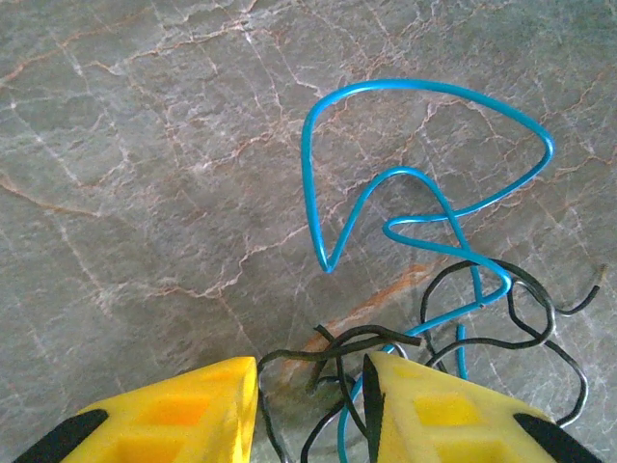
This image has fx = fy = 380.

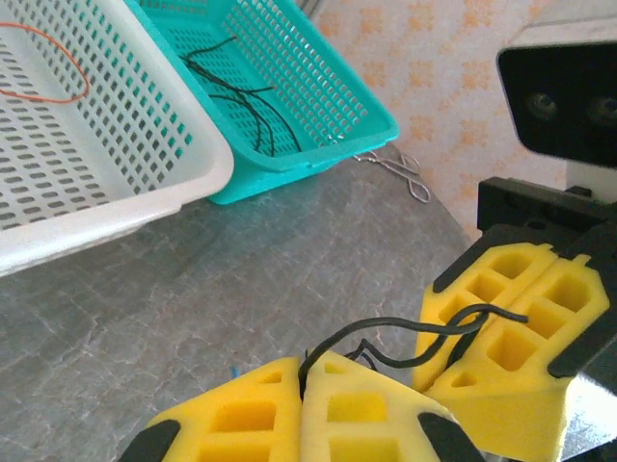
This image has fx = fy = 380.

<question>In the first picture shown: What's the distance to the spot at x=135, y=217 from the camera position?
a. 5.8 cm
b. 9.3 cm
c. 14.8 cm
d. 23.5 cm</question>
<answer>b.</answer>
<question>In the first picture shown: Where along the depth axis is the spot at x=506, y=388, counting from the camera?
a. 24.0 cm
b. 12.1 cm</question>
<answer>b.</answer>
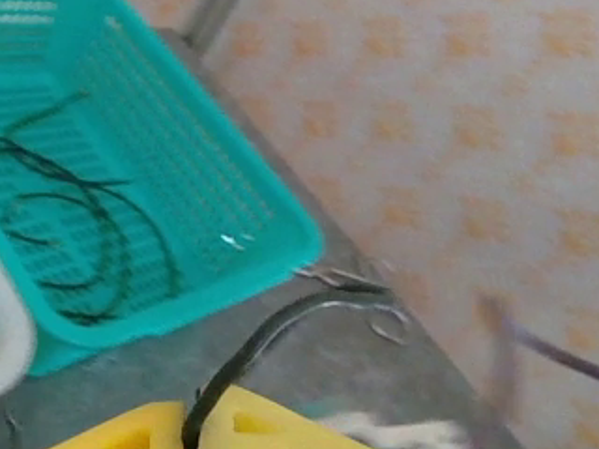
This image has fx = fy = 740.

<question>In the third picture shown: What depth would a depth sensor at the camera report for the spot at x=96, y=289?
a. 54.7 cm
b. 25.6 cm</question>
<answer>a.</answer>
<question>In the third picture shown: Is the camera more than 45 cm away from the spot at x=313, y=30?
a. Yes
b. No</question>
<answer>a.</answer>
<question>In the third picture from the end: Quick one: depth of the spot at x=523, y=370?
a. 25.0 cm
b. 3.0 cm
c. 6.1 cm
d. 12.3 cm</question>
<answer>d.</answer>
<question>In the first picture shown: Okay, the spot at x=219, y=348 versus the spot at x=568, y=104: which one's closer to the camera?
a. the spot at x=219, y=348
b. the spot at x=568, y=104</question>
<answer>a.</answer>
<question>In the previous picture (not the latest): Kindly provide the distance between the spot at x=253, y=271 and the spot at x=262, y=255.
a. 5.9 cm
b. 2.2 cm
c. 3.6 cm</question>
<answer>b.</answer>
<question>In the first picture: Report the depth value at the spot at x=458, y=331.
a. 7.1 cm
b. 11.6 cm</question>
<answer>b.</answer>
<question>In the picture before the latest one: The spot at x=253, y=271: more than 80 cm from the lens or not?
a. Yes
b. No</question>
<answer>b.</answer>
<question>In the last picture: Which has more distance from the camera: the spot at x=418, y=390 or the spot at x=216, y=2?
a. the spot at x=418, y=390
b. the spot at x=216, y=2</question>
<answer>b.</answer>
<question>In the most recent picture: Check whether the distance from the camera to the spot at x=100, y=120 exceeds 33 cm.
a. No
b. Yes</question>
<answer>b.</answer>
